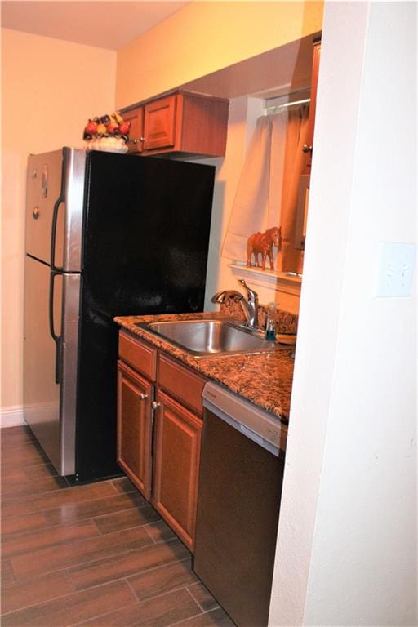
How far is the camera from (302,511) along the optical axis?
117 centimetres

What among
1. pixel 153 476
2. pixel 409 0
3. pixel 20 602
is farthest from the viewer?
pixel 153 476

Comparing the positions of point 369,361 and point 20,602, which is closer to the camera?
point 369,361

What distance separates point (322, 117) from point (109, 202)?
167 centimetres

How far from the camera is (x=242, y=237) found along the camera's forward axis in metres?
2.81

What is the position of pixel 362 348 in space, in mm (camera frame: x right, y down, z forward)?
(320, 72, 1099)

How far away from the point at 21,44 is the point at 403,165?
9.25 ft

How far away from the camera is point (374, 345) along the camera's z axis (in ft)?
3.67

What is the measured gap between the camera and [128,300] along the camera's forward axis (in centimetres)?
273

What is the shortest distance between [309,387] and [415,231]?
405 mm

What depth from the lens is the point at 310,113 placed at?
181cm

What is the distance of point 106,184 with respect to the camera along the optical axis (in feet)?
8.34

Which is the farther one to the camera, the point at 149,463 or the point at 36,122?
the point at 36,122

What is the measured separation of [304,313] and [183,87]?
6.09ft

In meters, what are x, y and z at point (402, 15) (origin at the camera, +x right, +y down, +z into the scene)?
(0.37, -0.57, 1.01)

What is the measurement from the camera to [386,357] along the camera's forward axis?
116 cm

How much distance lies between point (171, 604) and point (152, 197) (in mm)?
1821

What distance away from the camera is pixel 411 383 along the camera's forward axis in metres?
1.23

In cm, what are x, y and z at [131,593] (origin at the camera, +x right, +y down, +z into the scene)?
(-29, 106, 201)

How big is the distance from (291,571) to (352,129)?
0.97 meters

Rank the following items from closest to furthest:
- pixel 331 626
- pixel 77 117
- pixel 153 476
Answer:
pixel 331 626, pixel 153 476, pixel 77 117

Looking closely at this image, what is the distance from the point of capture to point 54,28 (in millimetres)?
2986

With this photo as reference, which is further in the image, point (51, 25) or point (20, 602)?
point (51, 25)
